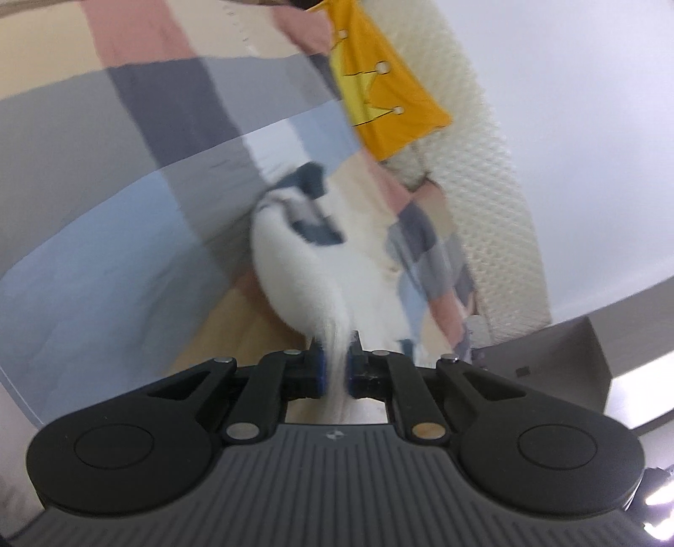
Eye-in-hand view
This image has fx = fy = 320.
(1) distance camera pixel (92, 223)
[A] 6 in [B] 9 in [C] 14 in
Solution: B
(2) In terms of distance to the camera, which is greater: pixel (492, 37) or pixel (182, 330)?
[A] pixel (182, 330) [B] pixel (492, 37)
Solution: B
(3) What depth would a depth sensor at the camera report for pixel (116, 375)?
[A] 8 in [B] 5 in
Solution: A
